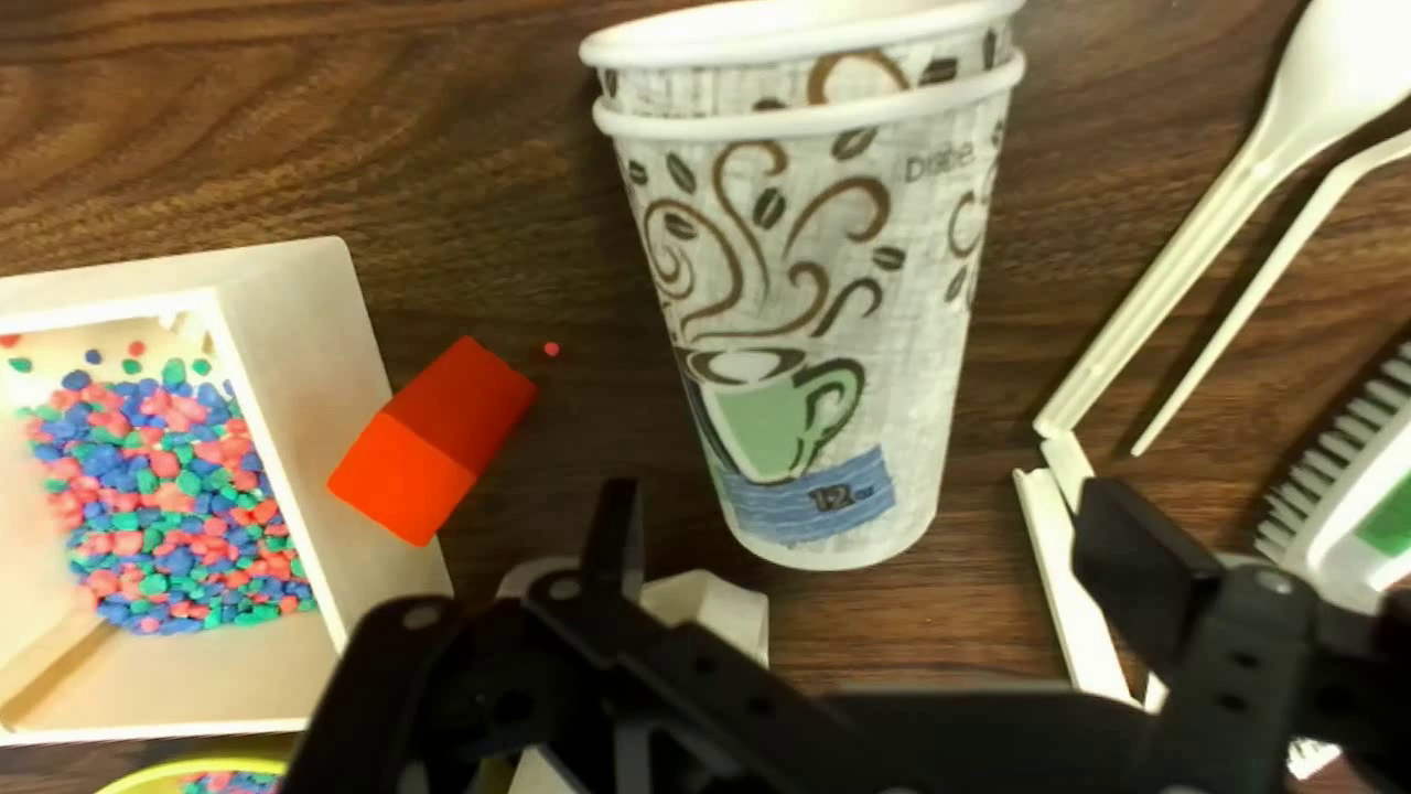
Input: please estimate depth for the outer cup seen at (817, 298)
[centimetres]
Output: The depth is 15.7 centimetres.
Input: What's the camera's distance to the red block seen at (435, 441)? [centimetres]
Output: About 19.8 centimetres from the camera.
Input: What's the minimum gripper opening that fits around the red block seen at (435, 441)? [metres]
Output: About 0.028 metres across.
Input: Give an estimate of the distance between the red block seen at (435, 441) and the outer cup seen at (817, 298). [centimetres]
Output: roughly 10.2 centimetres
